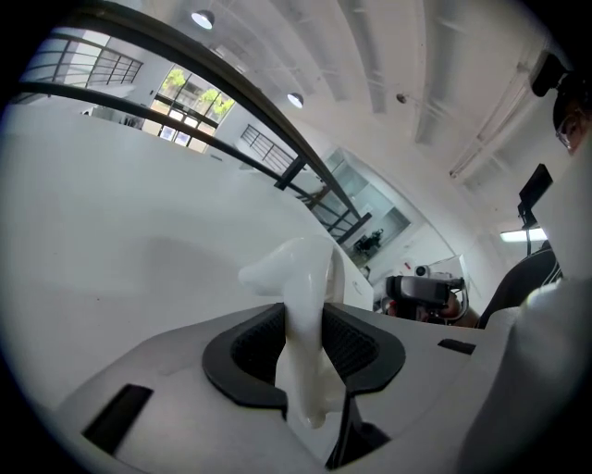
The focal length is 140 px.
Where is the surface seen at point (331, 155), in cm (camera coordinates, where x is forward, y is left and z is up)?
(499.9, -128.0, 320.7)

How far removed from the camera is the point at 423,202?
9.805 ft

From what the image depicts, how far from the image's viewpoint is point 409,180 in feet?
10.360

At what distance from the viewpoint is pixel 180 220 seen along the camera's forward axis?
172mm

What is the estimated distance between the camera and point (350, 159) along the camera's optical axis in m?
5.389

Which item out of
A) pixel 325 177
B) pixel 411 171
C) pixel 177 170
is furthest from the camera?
pixel 411 171

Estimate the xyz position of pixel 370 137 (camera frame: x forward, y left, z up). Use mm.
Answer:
(3643, -2278, 3162)

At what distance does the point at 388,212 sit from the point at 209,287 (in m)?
6.762

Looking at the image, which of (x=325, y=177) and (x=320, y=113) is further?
(x=320, y=113)

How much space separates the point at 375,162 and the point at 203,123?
7929mm

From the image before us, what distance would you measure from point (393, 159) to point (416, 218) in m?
2.624

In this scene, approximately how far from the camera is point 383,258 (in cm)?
500.5

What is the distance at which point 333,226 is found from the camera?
93.52 inches

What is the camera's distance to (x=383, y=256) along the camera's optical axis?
5071mm

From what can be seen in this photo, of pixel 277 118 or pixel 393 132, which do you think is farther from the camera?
pixel 393 132

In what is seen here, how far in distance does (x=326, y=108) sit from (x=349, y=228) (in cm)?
478.1

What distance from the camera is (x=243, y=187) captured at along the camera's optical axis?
0.422m
